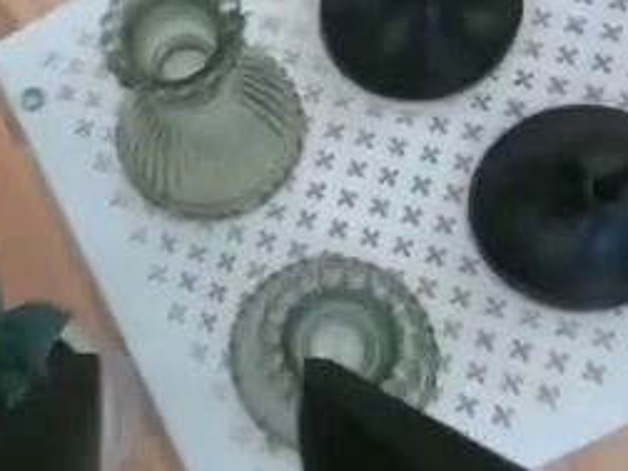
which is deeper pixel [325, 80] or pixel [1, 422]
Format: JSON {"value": "pixel [325, 80]"}
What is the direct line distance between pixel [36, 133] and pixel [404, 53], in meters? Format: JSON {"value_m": 0.14}
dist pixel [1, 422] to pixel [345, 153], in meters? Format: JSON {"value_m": 0.23}
